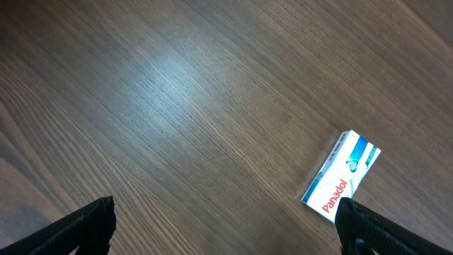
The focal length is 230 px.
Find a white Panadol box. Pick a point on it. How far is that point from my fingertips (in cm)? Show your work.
Where the fingertips would meet: pixel (224, 209), depth ≈ 9.5 cm
White Panadol box: pixel (352, 156), depth ≈ 30.9 cm
Forward = object depth − fingertip depth = 30.9 − 9.5 = 21.4 cm
Right of the fingertips ≈ 17.1 cm
Down from the fingertips ≈ 0.5 cm
Straight-line distance = √(forward² + right² + down²) = √(21.4² + 17.1² + 0.5²) = 27.4 cm
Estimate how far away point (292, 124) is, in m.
0.338
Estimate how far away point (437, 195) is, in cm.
34.0
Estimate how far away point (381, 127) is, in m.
0.348
